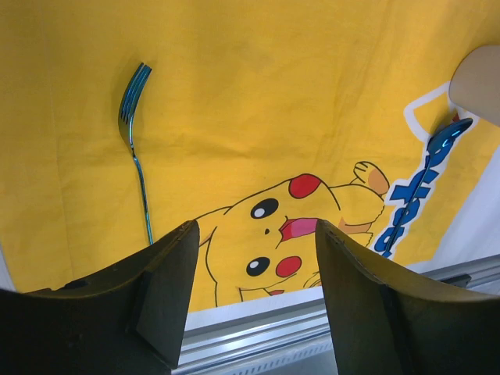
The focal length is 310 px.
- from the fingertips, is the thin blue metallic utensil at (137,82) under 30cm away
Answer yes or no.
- Yes.
